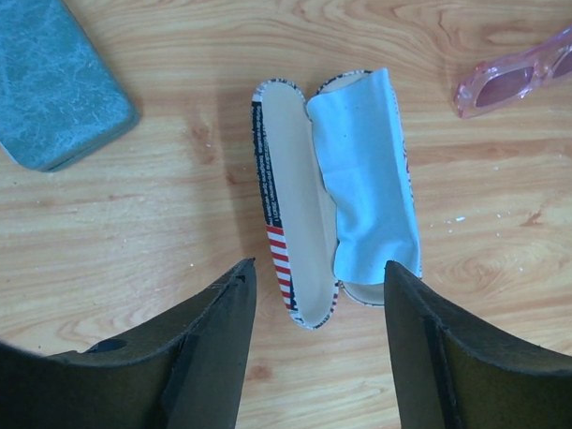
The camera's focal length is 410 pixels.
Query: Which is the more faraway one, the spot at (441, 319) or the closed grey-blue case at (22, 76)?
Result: The closed grey-blue case at (22, 76).
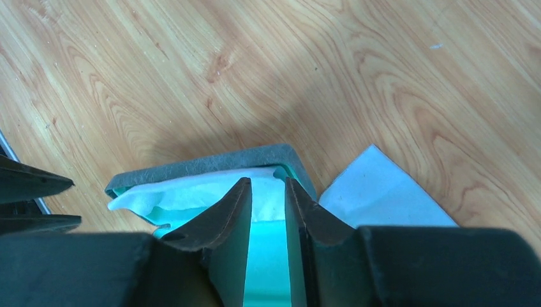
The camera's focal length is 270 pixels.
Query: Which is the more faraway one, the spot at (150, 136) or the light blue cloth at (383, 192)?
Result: The spot at (150, 136).
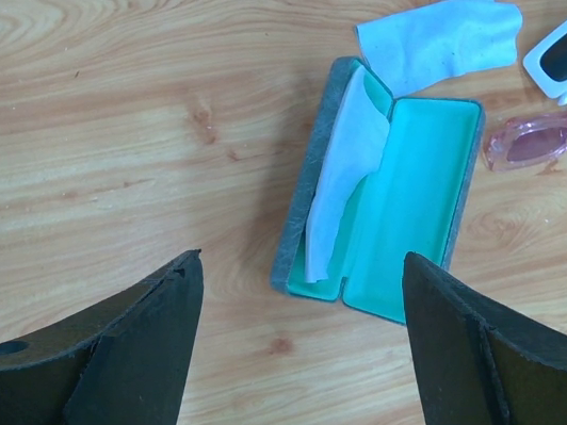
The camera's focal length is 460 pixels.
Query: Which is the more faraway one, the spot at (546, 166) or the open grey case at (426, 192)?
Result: The spot at (546, 166).
